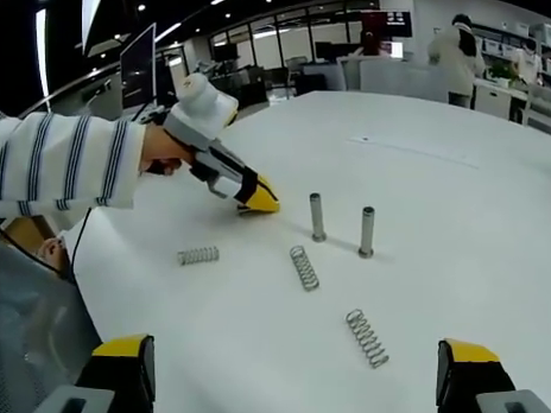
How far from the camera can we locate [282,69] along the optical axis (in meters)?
4.97

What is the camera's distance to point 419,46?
7.766 ft

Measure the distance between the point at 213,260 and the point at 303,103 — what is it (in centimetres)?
82.2

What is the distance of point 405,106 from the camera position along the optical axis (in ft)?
2.50

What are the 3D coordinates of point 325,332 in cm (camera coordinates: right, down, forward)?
(4.2, 10.7, 19.2)

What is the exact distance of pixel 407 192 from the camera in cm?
33.7

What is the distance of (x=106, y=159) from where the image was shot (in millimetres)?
234

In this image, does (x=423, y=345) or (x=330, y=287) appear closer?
(x=423, y=345)

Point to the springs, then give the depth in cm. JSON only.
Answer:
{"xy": [366, 336], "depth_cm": 17.7}

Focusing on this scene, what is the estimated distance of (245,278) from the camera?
26.1cm

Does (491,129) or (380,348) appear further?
(491,129)

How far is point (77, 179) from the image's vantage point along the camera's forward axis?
21.7 centimetres

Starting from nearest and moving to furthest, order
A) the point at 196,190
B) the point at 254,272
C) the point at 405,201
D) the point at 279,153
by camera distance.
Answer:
the point at 254,272
the point at 405,201
the point at 196,190
the point at 279,153

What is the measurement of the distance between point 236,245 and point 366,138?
0.40 meters

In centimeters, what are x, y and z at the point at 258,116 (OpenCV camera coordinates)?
(-6.3, -31.9, 85.6)

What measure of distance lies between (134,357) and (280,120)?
2.535ft

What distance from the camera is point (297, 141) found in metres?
0.57

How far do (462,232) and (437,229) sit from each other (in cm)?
3.6
